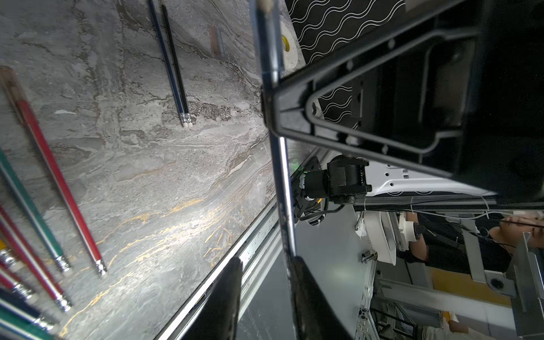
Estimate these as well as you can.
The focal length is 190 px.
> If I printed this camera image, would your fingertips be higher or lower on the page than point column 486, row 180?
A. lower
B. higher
A
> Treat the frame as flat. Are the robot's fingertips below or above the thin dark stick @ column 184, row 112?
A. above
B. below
B
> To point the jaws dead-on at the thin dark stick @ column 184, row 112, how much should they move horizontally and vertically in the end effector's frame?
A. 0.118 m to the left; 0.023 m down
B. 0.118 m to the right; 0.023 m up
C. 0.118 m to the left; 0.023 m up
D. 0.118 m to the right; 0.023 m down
C
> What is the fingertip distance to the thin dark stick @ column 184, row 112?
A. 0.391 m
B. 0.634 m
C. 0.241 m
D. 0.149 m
C
